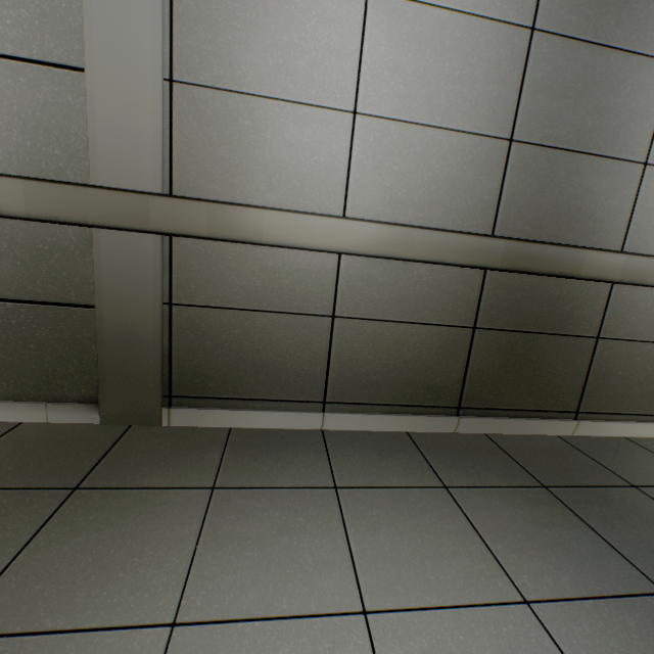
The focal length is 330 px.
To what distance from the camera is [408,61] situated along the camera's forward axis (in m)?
1.52

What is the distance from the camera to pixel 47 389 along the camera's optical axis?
1.62 m

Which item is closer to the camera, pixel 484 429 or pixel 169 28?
pixel 169 28

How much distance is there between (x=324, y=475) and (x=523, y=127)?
1.96m

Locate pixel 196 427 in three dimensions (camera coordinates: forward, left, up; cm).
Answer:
(173, 69, -53)

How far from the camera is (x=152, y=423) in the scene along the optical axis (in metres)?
1.70

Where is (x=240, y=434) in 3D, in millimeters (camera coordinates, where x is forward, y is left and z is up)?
(1708, 451, -563)

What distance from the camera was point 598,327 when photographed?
1969 mm

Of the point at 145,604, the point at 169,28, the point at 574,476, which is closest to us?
the point at 145,604

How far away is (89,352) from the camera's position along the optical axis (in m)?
1.61

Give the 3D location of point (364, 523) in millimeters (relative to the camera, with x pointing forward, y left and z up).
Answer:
(1211, -138, -728)

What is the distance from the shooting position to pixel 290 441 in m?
1.69

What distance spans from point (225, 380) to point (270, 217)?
867 mm

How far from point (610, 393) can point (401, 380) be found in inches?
55.4

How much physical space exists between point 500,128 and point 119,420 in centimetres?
243

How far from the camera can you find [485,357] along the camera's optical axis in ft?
6.26

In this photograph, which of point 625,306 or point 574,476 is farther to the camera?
point 625,306

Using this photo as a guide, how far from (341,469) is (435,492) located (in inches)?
16.5

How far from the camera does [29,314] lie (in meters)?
1.54

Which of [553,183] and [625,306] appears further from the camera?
[625,306]

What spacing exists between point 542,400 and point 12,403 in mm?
2900

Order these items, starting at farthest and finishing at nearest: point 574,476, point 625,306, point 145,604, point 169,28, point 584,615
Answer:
point 625,306
point 574,476
point 169,28
point 584,615
point 145,604

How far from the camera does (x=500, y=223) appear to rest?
1746 millimetres
